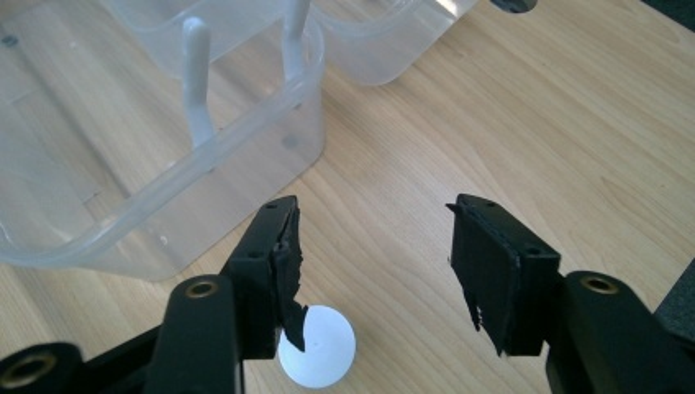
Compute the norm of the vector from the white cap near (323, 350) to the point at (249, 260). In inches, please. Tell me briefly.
Looks like 5.0 inches.
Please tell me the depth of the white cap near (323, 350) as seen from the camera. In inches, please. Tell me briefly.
Depth: 7.1 inches.
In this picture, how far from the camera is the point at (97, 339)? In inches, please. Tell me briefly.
Maybe 9.1 inches.
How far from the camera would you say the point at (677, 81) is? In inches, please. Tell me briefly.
12.1 inches from the camera.
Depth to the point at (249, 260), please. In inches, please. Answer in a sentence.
The camera is 2.8 inches from the point at (249, 260).
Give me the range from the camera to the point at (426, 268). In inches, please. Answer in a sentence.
It's 9.8 inches away.
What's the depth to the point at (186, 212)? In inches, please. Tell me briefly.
7.8 inches from the camera.
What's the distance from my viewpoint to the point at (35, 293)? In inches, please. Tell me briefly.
Depth: 9.5 inches.
